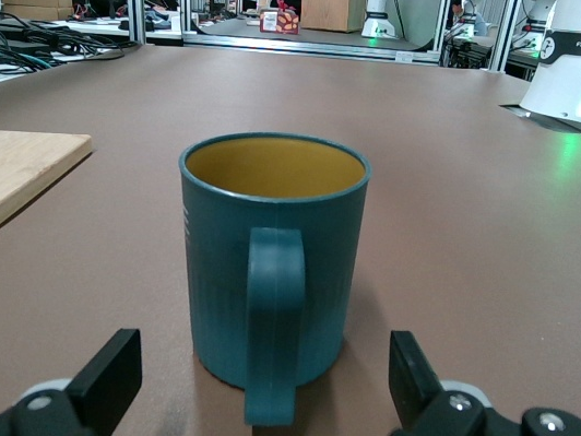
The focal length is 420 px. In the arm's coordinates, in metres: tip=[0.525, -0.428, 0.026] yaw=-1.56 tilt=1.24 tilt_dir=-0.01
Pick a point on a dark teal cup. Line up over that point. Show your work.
Dark teal cup: at (274, 200)
Spot straight below the gripper: (267, 338)
Gap right in the image: about 0.001 m
Gap up in the image: about 0.005 m
Image right, in the arm's axes = (cos(yaw), sin(yaw)) = (cos(-1.56), sin(-1.56)) = (0.011, -1.000)
Image up, in the arm's axes = (-sin(yaw), cos(yaw)) = (1.000, 0.011)
Move = gap right * image right + gap up * image up = 0.001 * (0.011, -1.000) + 0.005 * (1.000, 0.011) = (0.005, -0.001) m
New position = tip + move = (0.525, -0.428) + (0.005, -0.001) = (0.530, -0.429) m
Length of the move = sqrt(0.005^2 + (-0.001)^2) = 0.005 m
Lined up already (within 0.02 m)? 0.005 < 0.02, so yes
